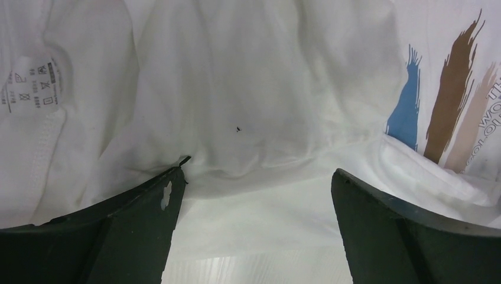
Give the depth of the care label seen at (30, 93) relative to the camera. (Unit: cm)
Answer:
Close to 10.8 cm.
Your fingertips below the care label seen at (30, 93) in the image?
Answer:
Yes.
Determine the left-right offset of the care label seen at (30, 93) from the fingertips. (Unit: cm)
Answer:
That's 9.6 cm to the left.
